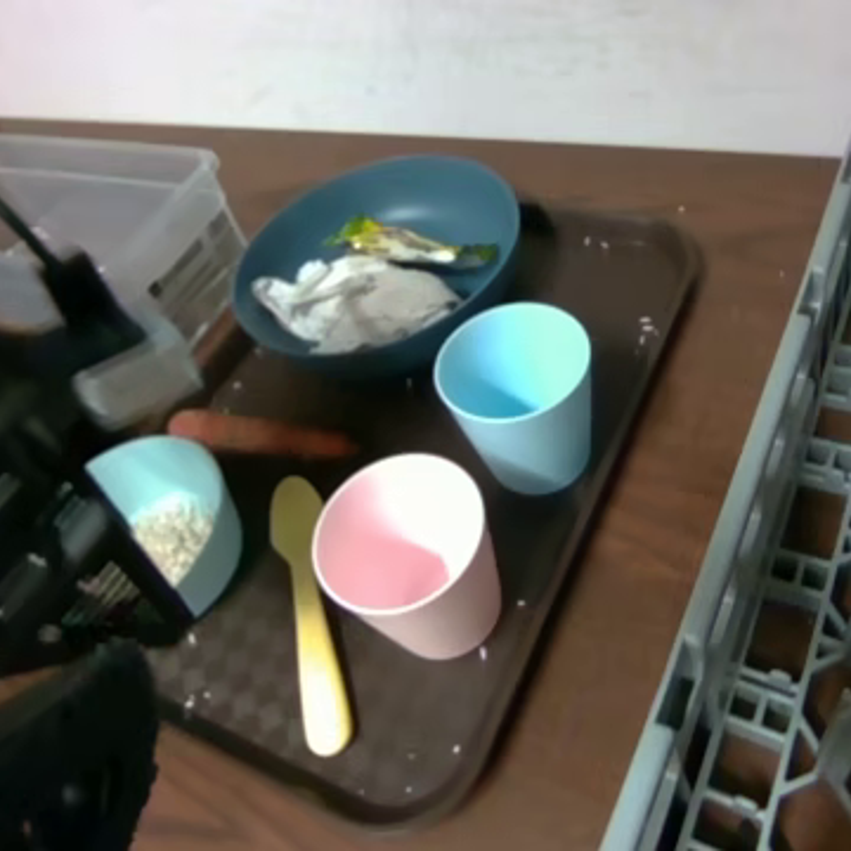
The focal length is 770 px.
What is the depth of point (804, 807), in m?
0.299
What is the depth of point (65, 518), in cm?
25.6
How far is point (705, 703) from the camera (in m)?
0.294
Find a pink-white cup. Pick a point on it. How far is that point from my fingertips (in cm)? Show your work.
Where the fingertips would meet: at (506, 703), depth ≈ 9.5 cm
Pink-white cup: at (403, 547), depth ≈ 36.8 cm
Forward = object depth − fingertip depth = 36.8 − 9.5 = 27.3 cm
Right of the fingertips ≈ -5.0 cm
Down from the fingertips ≈ 2.6 cm
Straight-line distance = √(forward² + right² + down²) = √(27.3² + (-5.0)² + 2.6²) = 27.9 cm
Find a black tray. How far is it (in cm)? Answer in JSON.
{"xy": [601, 263], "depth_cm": 52.5}
